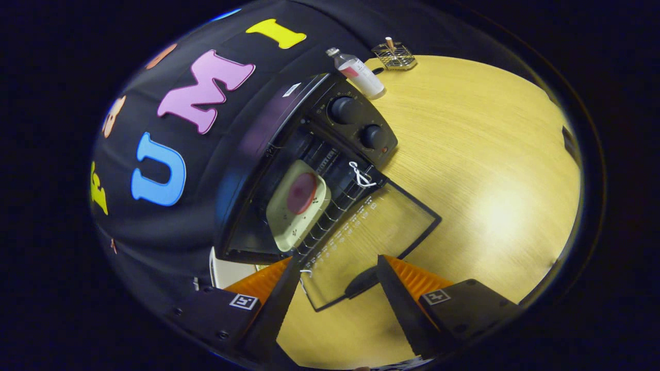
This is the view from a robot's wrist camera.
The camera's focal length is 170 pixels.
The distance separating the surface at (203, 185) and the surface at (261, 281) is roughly seventy-two centimetres.
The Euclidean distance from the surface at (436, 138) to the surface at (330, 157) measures nineteen centimetres.
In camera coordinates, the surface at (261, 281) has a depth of ten centimetres.
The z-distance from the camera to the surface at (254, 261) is twenty-five centimetres.
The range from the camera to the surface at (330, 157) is thirty centimetres.
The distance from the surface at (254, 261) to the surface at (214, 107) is sixty-four centimetres.
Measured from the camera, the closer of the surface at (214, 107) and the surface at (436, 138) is the surface at (436, 138).
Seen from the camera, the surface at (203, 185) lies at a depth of fifty-eight centimetres.
